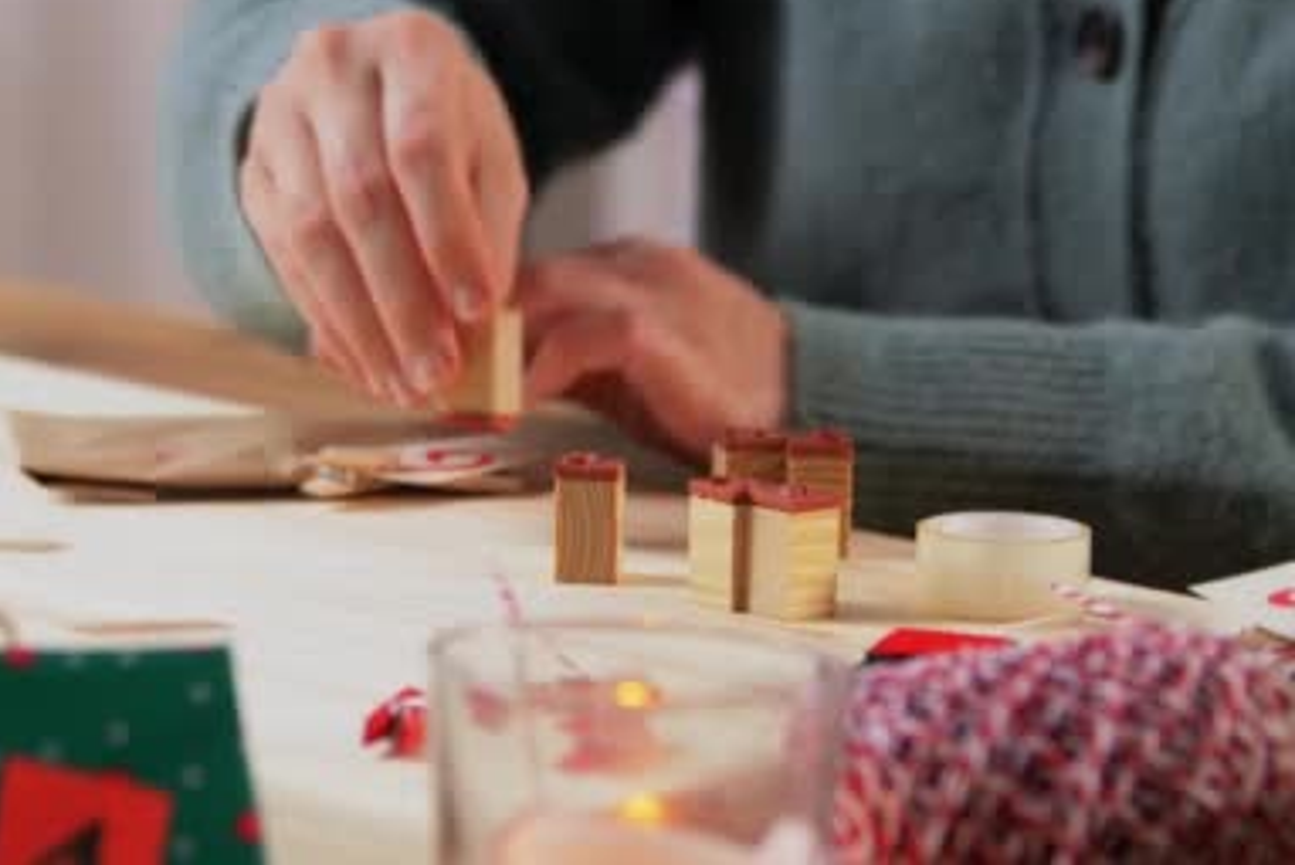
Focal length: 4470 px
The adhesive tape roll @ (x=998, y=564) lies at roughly 1.13 m from the camera.
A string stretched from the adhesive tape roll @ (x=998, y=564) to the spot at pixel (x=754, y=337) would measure 0.21 m.
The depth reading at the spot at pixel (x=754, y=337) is 1.34 m.
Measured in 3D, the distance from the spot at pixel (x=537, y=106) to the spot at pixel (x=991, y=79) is 0.20 m.
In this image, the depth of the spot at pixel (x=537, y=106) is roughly 1.65 m.
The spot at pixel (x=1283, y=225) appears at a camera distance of 1.45 m.
